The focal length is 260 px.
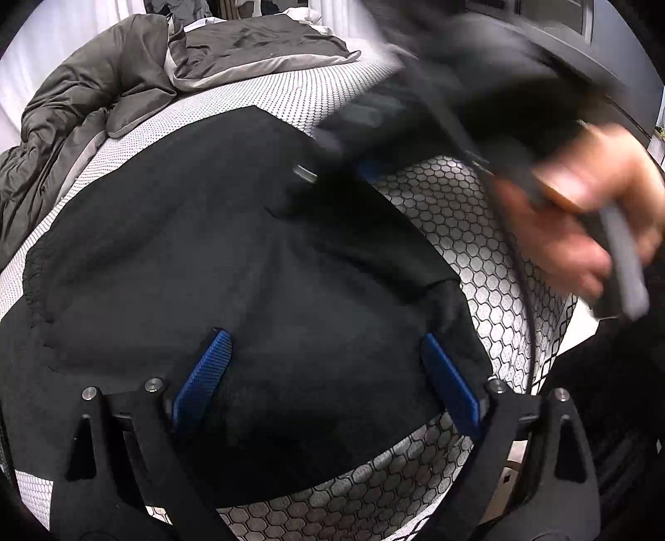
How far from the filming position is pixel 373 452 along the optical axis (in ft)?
0.299

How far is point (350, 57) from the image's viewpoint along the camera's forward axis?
460mm

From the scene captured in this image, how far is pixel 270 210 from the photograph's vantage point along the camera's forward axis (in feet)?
0.549

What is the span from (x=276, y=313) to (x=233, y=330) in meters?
0.024

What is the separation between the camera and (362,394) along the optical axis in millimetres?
105

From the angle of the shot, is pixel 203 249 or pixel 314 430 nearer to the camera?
pixel 314 430

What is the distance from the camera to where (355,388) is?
0.106 meters

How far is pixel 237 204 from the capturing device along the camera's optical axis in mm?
171

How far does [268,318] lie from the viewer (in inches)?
4.95

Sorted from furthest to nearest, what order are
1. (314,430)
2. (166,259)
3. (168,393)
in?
1. (166,259)
2. (314,430)
3. (168,393)

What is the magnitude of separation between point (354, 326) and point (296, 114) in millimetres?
326

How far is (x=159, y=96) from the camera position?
426mm

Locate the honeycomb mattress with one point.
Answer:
(470, 233)

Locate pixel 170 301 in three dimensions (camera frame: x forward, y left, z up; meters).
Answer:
(0.131, 0.091, -0.019)

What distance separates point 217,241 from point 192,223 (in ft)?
0.096

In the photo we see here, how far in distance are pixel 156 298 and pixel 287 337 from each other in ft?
0.284

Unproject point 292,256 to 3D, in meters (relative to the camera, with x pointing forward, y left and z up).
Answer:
(0.148, 0.019, 0.007)

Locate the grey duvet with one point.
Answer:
[104, 96]

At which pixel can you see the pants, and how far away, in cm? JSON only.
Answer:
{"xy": [208, 233], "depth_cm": 15.8}

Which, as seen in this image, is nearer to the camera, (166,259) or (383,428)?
(383,428)
